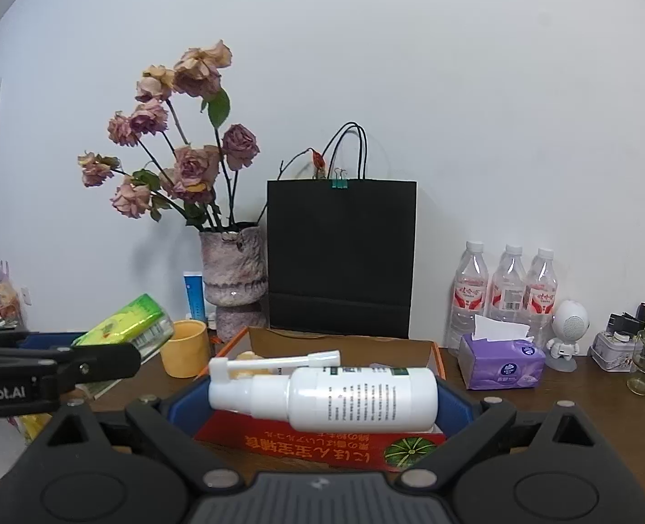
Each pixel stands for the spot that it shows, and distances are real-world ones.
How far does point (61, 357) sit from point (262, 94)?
0.663m

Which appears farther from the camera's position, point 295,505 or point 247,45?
point 247,45

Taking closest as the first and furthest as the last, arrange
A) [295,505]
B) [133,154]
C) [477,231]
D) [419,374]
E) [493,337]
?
[295,505], [419,374], [493,337], [477,231], [133,154]

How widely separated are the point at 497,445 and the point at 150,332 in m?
0.169

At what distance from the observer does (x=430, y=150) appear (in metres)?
0.584

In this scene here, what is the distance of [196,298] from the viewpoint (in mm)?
688

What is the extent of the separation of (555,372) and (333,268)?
47.4 centimetres

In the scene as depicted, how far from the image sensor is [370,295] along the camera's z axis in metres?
0.550

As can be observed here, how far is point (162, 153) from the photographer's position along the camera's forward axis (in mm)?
737

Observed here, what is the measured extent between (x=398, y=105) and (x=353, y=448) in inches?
22.49

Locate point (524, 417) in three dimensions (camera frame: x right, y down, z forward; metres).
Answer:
(0.057, 0.041, 0.074)

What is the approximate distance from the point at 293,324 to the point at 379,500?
0.564m

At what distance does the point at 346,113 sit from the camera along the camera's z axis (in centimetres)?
61.0

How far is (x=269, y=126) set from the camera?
657 mm

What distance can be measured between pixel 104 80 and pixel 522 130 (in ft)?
3.541

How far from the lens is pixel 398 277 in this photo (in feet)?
1.740

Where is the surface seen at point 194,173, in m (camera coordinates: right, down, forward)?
(-0.199, -0.143, 0.493)

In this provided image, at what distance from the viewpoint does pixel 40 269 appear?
1.036m

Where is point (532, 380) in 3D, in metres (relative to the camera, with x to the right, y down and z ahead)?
(0.358, 0.190, 0.466)

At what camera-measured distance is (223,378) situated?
12.2 centimetres

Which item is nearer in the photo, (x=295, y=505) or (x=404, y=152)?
(x=295, y=505)

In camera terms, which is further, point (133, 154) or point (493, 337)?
point (133, 154)

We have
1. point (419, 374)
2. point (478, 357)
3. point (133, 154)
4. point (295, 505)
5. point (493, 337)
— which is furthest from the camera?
point (133, 154)
